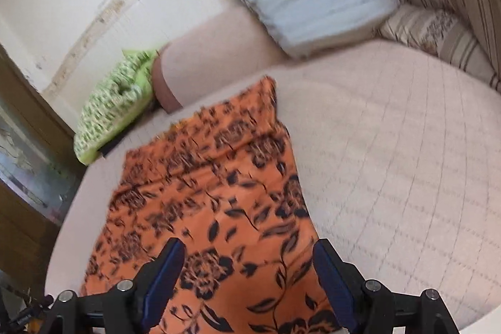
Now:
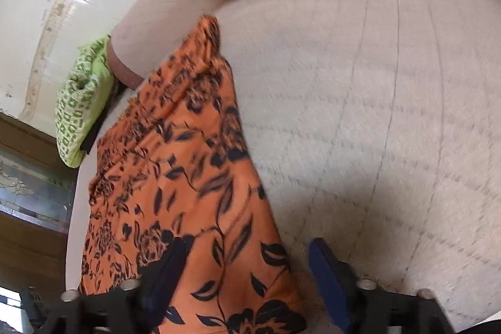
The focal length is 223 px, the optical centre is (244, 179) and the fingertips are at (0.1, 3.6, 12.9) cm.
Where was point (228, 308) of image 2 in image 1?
[281, 319]
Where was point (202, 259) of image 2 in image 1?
[263, 282]
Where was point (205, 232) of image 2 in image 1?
[269, 264]
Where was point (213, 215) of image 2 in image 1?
[278, 252]
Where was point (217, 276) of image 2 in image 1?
[277, 295]
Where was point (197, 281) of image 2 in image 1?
[256, 298]
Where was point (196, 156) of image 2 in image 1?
[260, 204]
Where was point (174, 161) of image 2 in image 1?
[234, 202]
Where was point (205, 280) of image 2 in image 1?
[264, 297]
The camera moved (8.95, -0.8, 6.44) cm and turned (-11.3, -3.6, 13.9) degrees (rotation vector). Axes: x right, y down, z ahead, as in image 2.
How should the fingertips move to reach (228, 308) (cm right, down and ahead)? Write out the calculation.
Same point in image 1: (281, 319)
Lens distortion: too large to triangulate
Depth by eye ≈ 13.6 cm
Right of the camera ≈ -1.1 cm
Down from the camera ≈ 9.0 cm
From the fingertips = (right, down, depth) − fingertips = (-1.1, 9.0, 13.6) − (0.1, 3.6, 12.9) = (-1.2, 5.4, 0.7) cm
Between the fingers? no
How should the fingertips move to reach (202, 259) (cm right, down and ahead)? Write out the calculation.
Same point in image 1: (263, 282)
Lens distortion: too large to triangulate
Depth by eye ≈ 16.6 cm
Right of the camera ≈ -3.4 cm
Down from the camera ≈ 6.3 cm
From the fingertips = (right, down, depth) − fingertips = (-3.4, 6.3, 16.6) − (0.1, 3.6, 12.9) = (-3.5, 2.7, 3.7) cm
Between the fingers? no
